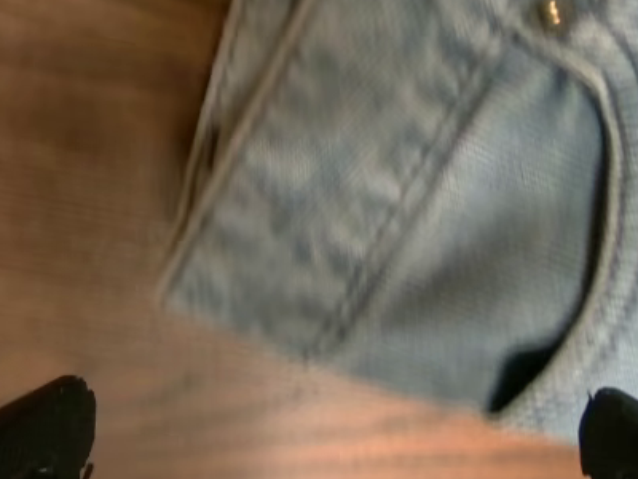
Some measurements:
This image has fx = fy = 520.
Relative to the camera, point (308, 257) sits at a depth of 10 cm.
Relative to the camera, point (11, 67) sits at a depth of 12 cm.
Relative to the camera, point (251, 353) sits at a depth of 16 cm.
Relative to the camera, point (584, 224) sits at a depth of 10 cm.
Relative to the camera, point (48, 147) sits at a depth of 13 cm.
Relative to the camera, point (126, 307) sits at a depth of 15 cm.
